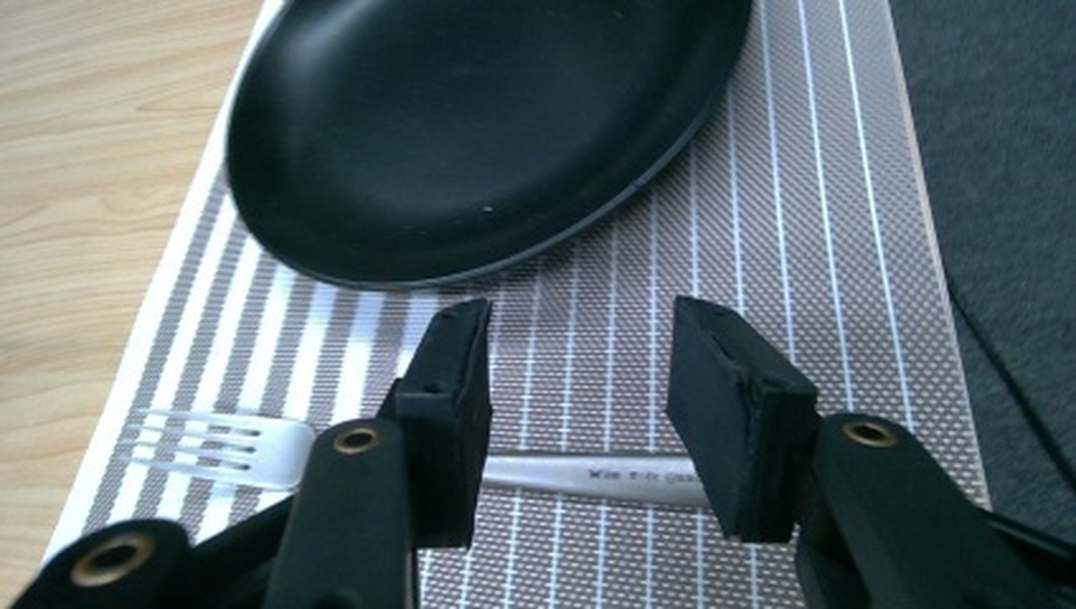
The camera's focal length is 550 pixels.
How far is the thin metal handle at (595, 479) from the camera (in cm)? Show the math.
Physical size ≈ 1.1 cm
Edge pixels: (595, 456), (595, 497)
Size in the image = 497 − 456 = 41 px
Distance = focal length × physical size / size in the image = 550 × 1.1 / 41 = 14.8 cm
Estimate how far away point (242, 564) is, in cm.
6.3
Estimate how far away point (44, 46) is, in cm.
38.7
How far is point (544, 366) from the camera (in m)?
0.175
